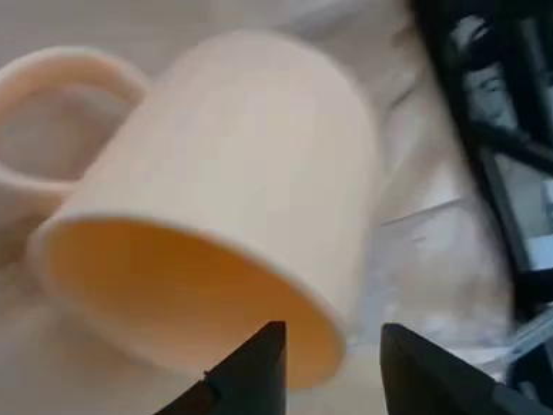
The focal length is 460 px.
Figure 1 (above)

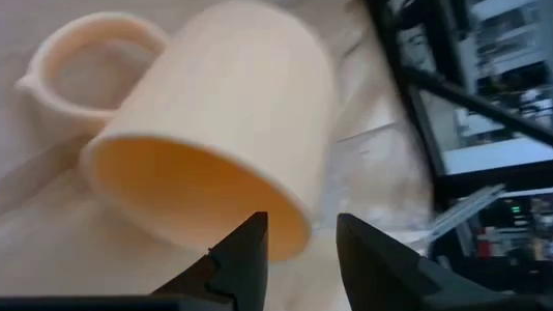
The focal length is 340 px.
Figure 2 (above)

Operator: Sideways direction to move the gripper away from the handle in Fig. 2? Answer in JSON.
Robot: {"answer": "right"}
